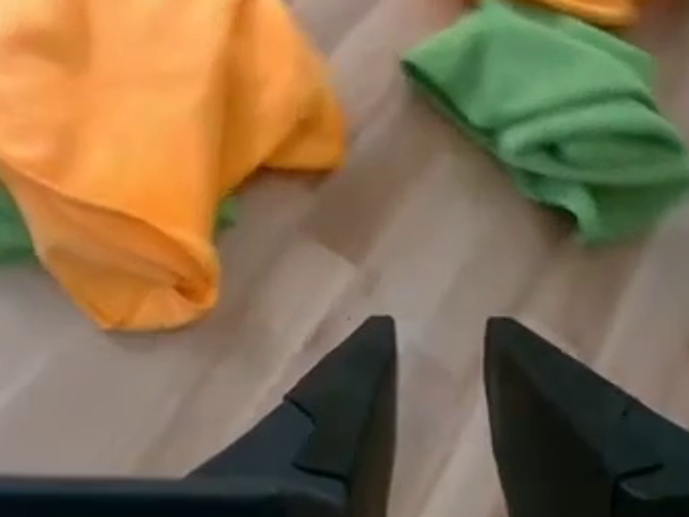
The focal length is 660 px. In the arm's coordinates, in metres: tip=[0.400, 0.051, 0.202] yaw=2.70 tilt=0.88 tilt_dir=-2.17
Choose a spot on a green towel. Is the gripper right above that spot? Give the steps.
Green towel: at (533, 80)
Going straight down, the gripper lands at: (324, 512)
Error right in the picture ≈ 0.103 m
Error up in the picture ≈ 0.224 m
Picture right, in the arm's axes = (cos(yaw), sin(yaw)) = (cos(2.70), sin(2.70)) = (-0.904, 0.427)
Picture up, in the arm's axes = (-sin(yaw), cos(yaw)) = (-0.427, -0.904)
Move = error right · picture right + error up · picture up = 0.103 · (-0.904, 0.427) + 0.224 · (-0.427, -0.904) = (-0.189, -0.159) m
New position = tip + move = (0.400, 0.051) + (-0.189, -0.159) = (0.211, -0.108) m
Distance to move = √((-0.189)² + (-0.159)²) = 0.247 m
Lined up (within 0.02 m)? 0.247 ≥ 0.02, so no
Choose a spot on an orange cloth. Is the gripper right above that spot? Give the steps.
Orange cloth: at (124, 71)
Going straight down, the gripper lands at: (324, 512)
Error right in the picture ≈ -0.113 m
Error up in the picture ≈ 0.191 m
Picture right, in the arm's axes = (cos(yaw), sin(yaw)) = (cos(2.70), sin(2.70)) = (-0.904, 0.427)
Picture up, in the arm's axes = (-sin(yaw), cos(yaw)) = (-0.427, -0.904)
Move = error right · picture right + error up · picture up = -0.113 · (-0.904, 0.427) + 0.191 · (-0.427, -0.904) = (0.021, -0.221) m
New position = tip + move = (0.400, 0.051) + (0.021, -0.221) = (0.421, -0.170) m
Distance to move = √(0.021² + (-0.221)²) = 0.222 m
Lined up (within 0.02 m)? 0.222 ≥ 0.02, so no
